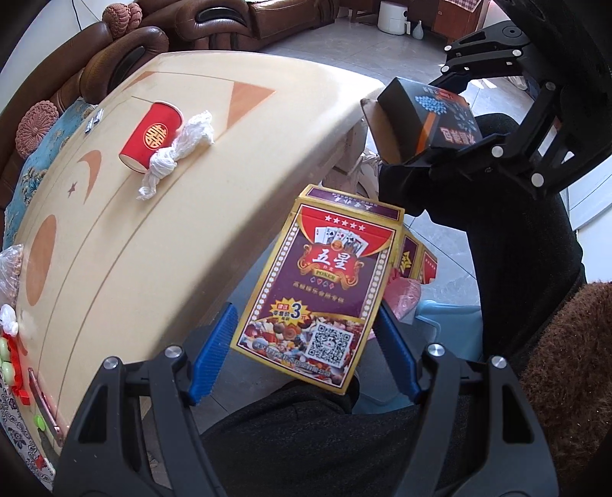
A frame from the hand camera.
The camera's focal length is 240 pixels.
more distant of the pink-lined trash bin @ <404, 294> / point <333, 255> ... the pink-lined trash bin @ <404, 294>
farther item, the blue stool @ <443, 324> vs point <430, 241> ... point <430, 241>
deeper object, point <132, 302> vs point <407, 114> ... point <132, 302>
point <188, 301> camera distance ... 201 millimetres
